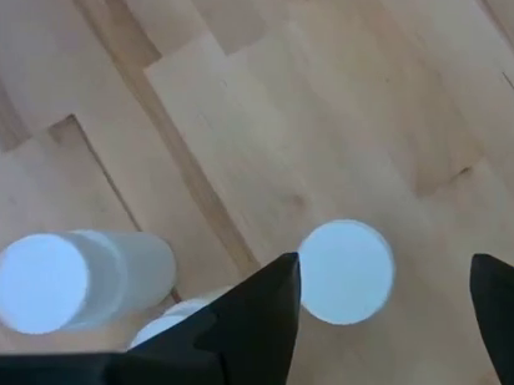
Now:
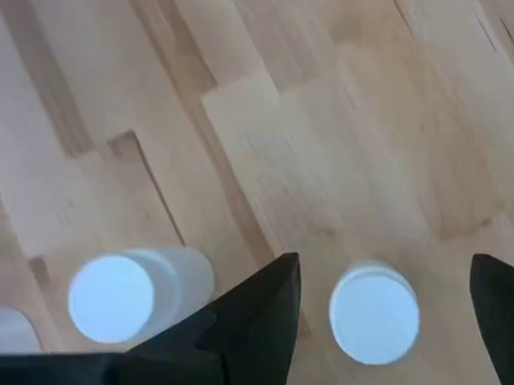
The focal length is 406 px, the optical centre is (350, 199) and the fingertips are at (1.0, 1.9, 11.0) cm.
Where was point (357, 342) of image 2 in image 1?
[325, 301]
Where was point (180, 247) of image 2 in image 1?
[134, 232]
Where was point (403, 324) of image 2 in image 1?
[377, 279]
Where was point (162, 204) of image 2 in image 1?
[112, 189]
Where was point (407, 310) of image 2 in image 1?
[381, 267]
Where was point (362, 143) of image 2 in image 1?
[322, 101]
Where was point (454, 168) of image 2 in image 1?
[425, 116]
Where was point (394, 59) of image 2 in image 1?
[348, 8]
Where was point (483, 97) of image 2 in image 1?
[448, 38]
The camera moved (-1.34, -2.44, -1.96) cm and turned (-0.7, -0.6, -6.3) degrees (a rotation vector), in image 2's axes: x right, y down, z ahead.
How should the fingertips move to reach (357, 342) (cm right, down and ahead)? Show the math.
Match in image 1: (325, 301)
Lens distortion: small
With the camera's turn undone = (325, 301) rotated by (0.7, 0.6, 6.3) degrees = (319, 293)
Shift in y = 293 - 342 = -49 px
Pixels from centre = 293 - 199 = 94 px
Depth = (focal length * move down - pixels from centre * move ahead) / shift = (406 * (-2.44) - 94 * (-1.96)) / (-49) = (-990.64 - (-184.24)) / (-49) = -806.4 / (-49) = 16.5 cm
Right of the camera = (x - centre x) * depth / focal length = (357 - 350) * 16.5 / 406 = 0.3 cm
Down from the camera = (y - centre y) * depth / focal length = (342 - 199) * 16.5 / 406 = 5.8 cm
From the fingertips = (right, down, depth) - fingertips = (0.3, 5.8, 16.5) - (1.0, 1.9, 11.0) = (-0.7, 3.9, 5.5) cm
Between the fingers? no
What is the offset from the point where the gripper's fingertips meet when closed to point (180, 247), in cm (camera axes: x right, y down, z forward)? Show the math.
Match in image 1: (134, 232)
Lens distortion: small
With the camera's turn undone = (134, 232) rotated by (0.7, 0.6, 6.3) degrees = (138, 203)
Shift in y = 203 - 247 = -44 px
Pixels from centre = 203 - 199 = 4 px
Depth = (focal length * move down - pixels from centre * move ahead) / shift = (406 * (-2.44) - 4 * (-1.96)) / (-44) = (-990.64 - (-7.84)) / (-44) = -982.8 / (-44) = 22.3 cm
Right of the camera = (x - centre x) * depth / focal length = (180 - 350) * 22.3 / 406 = -9.3 cm
Down from the camera = (y - centre y) * depth / focal length = (247 - 199) * 22.3 / 406 = 2.6 cm
From the fingertips = (right, down, depth) - fingertips = (-9.3, 2.6, 22.3) - (1.0, 1.9, 11.0) = (-10.3, 0.7, 11.3) cm
Between the fingers? no
